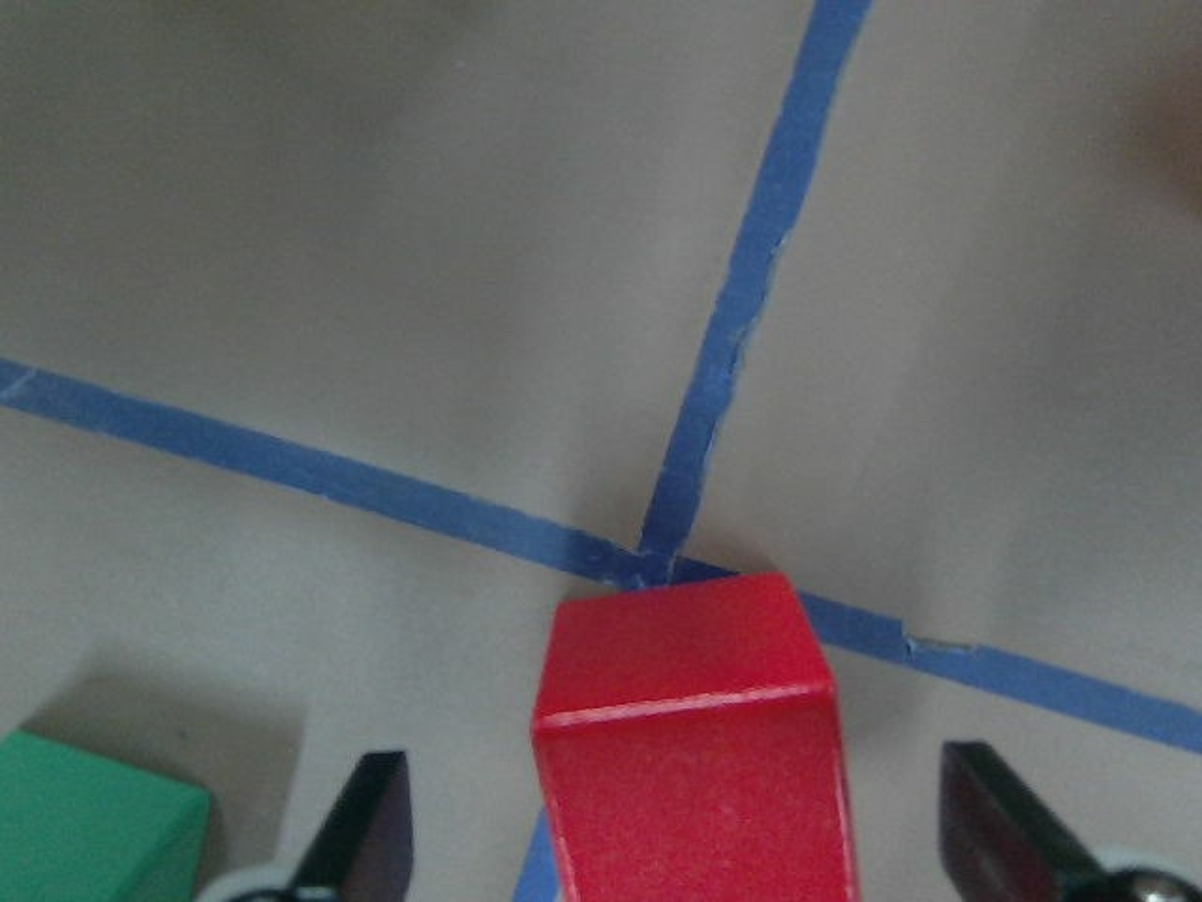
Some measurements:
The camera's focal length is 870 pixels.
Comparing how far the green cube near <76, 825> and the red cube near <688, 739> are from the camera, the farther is the green cube.
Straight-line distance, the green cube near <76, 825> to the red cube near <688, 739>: 5.2 in.
